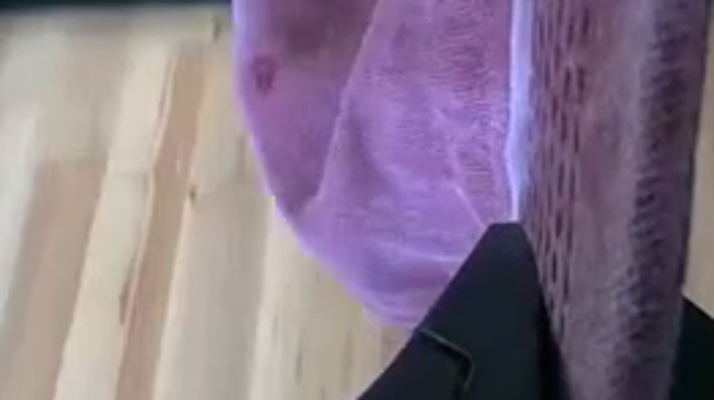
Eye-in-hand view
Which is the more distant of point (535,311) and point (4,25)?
Point (4,25) is deeper.
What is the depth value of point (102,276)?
About 18 inches.
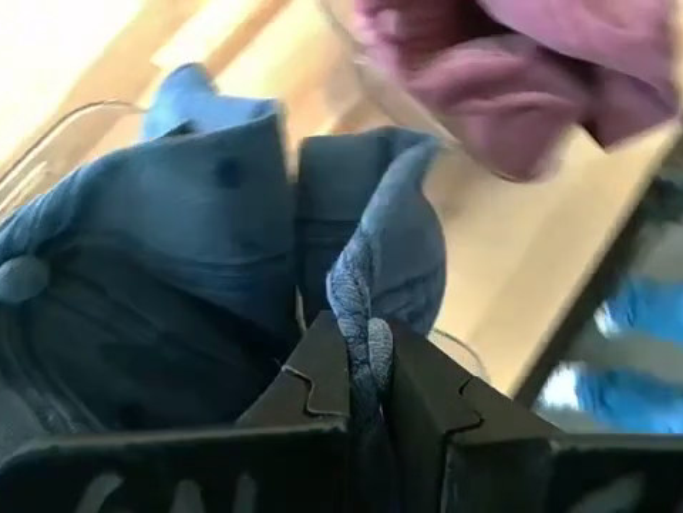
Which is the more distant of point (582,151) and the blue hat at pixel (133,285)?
Point (582,151) is deeper.
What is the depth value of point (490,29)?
About 9 inches.
